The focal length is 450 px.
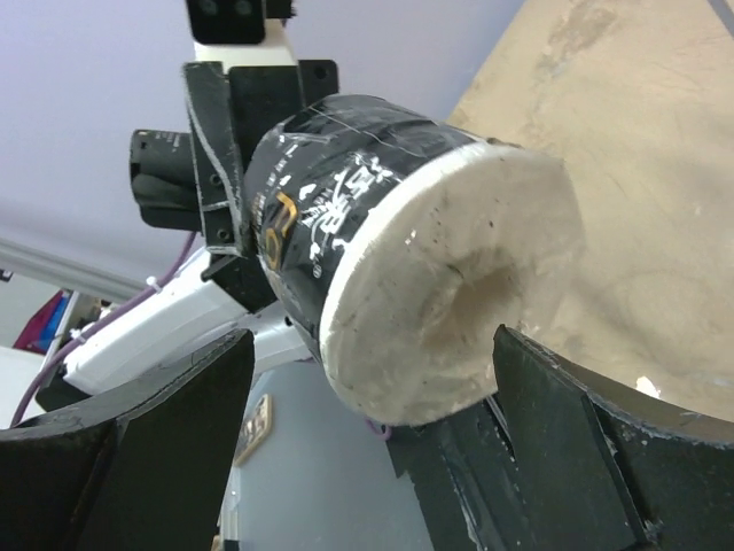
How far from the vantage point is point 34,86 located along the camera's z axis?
54.2cm

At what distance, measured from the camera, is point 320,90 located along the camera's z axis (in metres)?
0.25

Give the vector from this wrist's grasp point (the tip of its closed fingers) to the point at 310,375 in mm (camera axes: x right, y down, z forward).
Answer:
(-100, 126, 546)

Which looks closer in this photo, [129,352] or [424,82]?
[129,352]

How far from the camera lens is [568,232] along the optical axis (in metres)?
0.15

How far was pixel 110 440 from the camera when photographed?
70mm

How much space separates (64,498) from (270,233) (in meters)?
0.11

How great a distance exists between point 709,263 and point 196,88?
1.056 ft

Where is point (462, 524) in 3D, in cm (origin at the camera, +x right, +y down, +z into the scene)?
(7.1, 19.7, 36.5)

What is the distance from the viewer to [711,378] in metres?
0.26

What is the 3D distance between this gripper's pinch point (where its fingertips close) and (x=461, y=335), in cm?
3.1

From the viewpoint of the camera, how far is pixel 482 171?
123 mm

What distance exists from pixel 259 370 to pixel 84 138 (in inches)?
15.94

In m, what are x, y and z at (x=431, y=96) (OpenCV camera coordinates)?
(0.079, -0.265, 0.642)

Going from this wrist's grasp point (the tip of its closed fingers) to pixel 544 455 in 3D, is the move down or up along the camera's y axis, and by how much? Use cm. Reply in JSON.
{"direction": "down", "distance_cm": 2.2}

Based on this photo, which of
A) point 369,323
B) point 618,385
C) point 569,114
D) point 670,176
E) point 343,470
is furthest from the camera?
point 343,470

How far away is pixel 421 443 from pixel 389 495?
66 millimetres

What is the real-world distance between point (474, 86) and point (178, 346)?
0.49 m

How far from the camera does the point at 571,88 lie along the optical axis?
44.5 centimetres

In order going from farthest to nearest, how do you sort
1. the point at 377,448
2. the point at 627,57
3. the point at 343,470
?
1. the point at 343,470
2. the point at 377,448
3. the point at 627,57

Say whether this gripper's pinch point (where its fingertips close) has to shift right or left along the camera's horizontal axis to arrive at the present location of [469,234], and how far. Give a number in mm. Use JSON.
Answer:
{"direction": "right", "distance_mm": 28}

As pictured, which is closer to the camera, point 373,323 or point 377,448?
point 373,323

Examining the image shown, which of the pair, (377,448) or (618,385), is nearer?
(618,385)

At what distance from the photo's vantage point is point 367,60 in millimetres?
599

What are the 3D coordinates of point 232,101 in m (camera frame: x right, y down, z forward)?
(-0.077, -0.097, 0.240)

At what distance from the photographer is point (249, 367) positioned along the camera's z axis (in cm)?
14.3

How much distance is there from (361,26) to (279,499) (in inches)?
25.64
